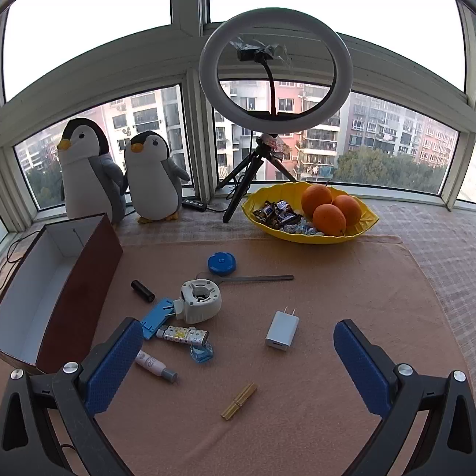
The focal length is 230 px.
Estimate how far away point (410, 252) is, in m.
0.42
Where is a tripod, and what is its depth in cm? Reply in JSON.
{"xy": [253, 166], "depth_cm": 46.0}
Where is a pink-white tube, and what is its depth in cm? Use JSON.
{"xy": [154, 366], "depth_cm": 25.8}
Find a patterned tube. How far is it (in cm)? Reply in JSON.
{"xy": [183, 336], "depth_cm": 28.8}
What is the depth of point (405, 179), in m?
0.60
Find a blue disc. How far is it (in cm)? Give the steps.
Location: (222, 263)
Edge pixels: (207, 264), (236, 264)
Span in the image = 236 − 207 = 29 px
True span ≈ 5.1 cm
Distance from the camera = focal length × true span / span in the image = 230 × 5.1 / 29 = 40.4 cm
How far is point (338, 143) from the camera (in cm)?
54.1
